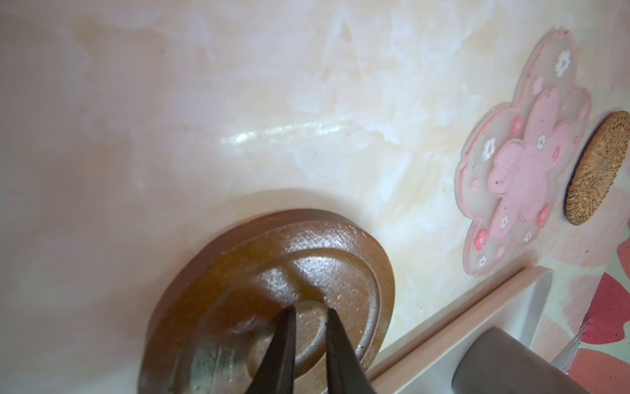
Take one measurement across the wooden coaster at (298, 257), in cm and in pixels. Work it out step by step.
True size ≈ 10.5 cm
Opposite edges: (159, 301), (393, 301)
Apparent size = 393 − 159 = 234 px
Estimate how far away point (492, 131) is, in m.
0.129
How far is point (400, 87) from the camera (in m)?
0.093
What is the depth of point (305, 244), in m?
0.081
